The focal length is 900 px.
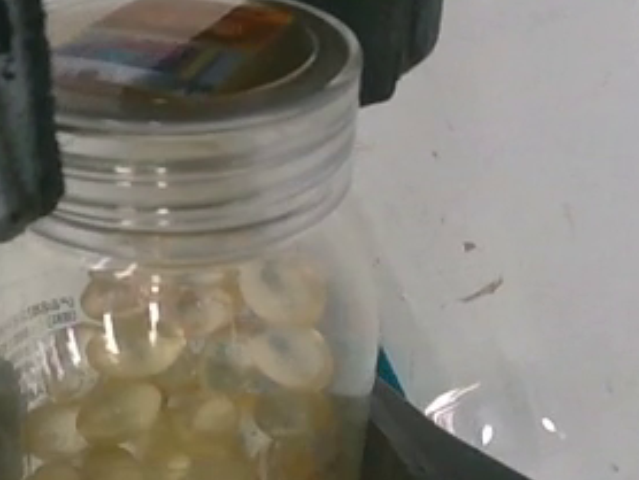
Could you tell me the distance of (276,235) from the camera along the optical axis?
8.9 cm

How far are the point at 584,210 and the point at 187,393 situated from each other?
25.9 centimetres

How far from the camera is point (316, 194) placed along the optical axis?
0.090 m

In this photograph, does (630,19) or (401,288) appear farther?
(630,19)

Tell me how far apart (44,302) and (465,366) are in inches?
9.26

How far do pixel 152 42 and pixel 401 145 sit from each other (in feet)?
0.794

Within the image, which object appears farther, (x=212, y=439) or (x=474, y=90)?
(x=474, y=90)

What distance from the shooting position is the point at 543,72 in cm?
34.0

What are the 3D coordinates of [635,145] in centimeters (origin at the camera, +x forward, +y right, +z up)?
(33.5, 10.9, 3.3)

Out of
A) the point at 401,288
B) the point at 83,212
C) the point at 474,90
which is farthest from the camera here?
the point at 474,90

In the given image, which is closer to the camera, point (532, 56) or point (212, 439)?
point (212, 439)

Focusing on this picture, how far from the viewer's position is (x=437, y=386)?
1.012 feet

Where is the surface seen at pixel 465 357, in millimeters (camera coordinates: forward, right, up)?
(311, 48, -40)

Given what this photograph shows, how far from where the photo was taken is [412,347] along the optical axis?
0.311 meters

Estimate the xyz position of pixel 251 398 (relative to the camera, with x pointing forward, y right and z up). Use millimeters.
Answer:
(95, -7, -17)

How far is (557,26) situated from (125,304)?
0.289m

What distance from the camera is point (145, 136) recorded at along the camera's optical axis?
78 mm

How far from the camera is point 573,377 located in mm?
312

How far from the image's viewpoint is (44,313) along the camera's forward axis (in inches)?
3.60

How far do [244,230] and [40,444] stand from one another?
0.034 m

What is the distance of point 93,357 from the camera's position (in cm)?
9.1

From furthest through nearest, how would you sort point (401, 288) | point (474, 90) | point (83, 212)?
1. point (474, 90)
2. point (401, 288)
3. point (83, 212)

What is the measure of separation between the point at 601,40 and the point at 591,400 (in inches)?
5.15
